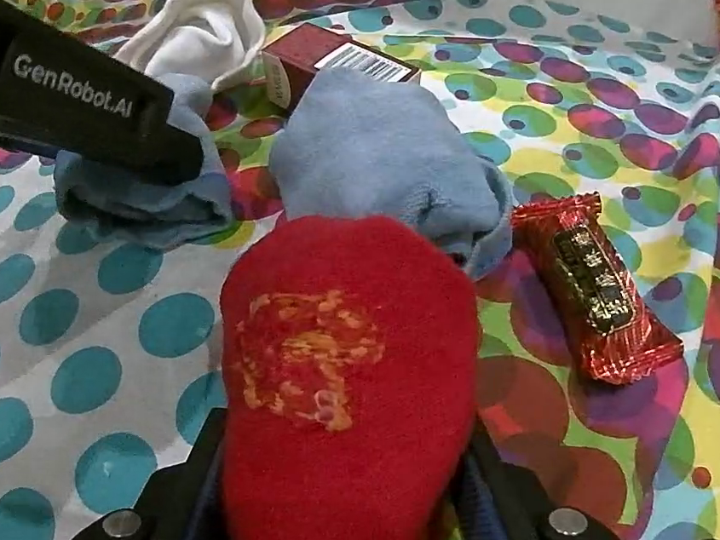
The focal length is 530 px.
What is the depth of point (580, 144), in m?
0.20
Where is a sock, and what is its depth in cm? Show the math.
Position in the image: (350, 323)
Endpoints: (225, 442), (450, 476)
Size in pixels = √((450 − 225)² + (476 − 442)²) = 228 px
True size ≈ 3.8 cm
Depth = focal length × true size ÷ size in pixels = 530 × 3.8 ÷ 228 = 8.8 cm
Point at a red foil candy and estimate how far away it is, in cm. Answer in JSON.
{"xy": [620, 342], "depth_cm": 12.4}
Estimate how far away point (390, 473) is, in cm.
8.1
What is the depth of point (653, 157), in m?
0.19
